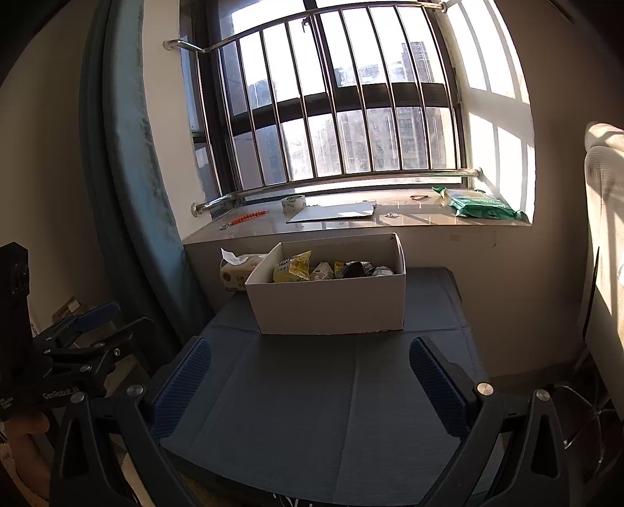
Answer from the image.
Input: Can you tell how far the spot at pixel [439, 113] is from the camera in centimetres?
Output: The depth is 76.8 centimetres.
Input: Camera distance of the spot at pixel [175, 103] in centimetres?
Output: Depth: 72.4 centimetres.
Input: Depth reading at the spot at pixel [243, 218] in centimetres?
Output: 92.7 centimetres or so.
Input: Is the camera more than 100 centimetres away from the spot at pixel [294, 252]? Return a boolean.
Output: false
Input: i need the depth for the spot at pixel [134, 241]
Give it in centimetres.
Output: It's 62.6 centimetres away.
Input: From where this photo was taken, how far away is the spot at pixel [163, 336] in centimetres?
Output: About 80.3 centimetres.
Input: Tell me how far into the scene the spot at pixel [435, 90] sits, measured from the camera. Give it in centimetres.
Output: It's about 71.2 centimetres away.
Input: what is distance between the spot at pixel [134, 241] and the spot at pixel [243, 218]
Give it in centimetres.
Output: Somewhere around 44.4 centimetres.
